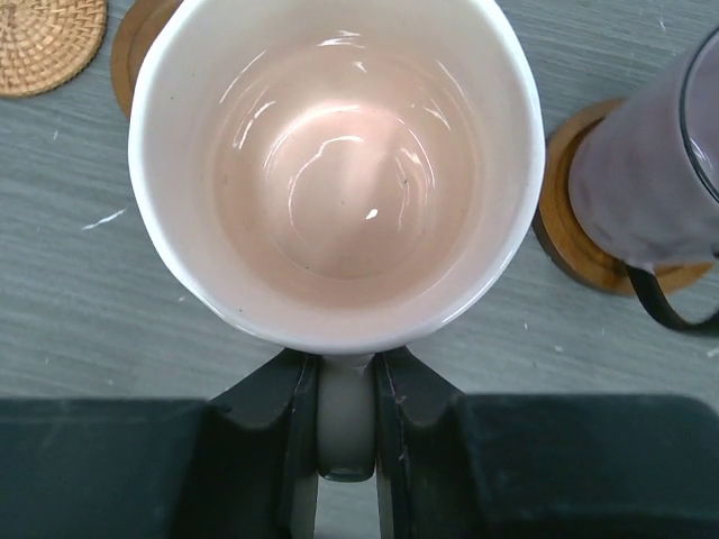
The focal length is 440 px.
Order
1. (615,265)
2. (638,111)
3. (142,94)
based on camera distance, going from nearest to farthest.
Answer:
(142,94) < (638,111) < (615,265)

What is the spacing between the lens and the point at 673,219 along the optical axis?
16.9 cm

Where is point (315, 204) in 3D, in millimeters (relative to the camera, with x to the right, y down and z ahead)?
(-11, -21, 131)

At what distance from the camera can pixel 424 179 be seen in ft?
0.421

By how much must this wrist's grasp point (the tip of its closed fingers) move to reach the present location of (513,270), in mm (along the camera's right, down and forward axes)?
(90, -20, 92)

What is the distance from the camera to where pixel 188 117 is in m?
0.103

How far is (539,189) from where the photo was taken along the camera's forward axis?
9.2 centimetres

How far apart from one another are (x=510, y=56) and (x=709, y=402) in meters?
0.244

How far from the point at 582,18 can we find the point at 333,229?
232mm

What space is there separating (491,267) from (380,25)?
6.5 centimetres

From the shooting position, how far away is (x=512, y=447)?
3.3 cm

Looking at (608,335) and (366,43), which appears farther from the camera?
(608,335)

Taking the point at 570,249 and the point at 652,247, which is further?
the point at 570,249

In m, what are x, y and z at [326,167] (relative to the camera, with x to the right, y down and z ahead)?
(-0.008, -0.032, 0.131)

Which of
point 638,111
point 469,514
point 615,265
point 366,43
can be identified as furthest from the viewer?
point 615,265

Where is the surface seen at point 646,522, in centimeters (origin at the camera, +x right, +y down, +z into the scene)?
(2.0, 1.7, 2.9)

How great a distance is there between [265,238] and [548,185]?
0.171 m

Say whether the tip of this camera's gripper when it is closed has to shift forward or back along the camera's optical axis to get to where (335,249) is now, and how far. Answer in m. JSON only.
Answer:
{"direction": "back", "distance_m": 0.018}

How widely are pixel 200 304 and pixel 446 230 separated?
0.520ft

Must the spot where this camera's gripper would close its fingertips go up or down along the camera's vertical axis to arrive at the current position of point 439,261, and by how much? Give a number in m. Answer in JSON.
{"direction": "up", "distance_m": 0.021}

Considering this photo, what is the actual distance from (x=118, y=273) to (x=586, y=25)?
0.301m

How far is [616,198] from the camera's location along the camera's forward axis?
0.191 m

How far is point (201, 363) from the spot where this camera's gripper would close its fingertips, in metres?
0.117

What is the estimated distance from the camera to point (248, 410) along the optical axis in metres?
0.073

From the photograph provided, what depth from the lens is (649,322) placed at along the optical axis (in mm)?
240

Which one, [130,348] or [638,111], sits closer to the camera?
[638,111]

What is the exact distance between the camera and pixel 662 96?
16.1 centimetres
